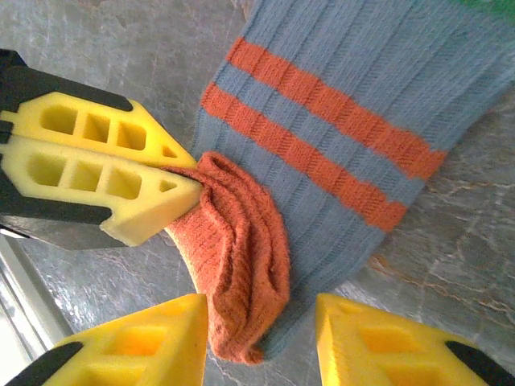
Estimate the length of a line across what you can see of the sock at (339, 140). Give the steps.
Real size: about 8.6 cm
Opposite edges: (229, 52), (413, 200)
Size in the image = sqrt((413 - 229)^2 + (200 - 52)^2) = 236 px
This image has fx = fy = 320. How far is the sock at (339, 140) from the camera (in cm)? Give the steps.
Distance = focal length * real size / size in the image = 320 * 8.6 / 236 = 11.7 cm
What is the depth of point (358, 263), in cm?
10.7
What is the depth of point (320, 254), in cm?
11.1
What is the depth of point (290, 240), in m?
0.115
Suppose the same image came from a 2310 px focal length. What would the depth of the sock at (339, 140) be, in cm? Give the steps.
Distance = focal length * real size / size in the image = 2310 * 8.6 / 236 = 84.2 cm
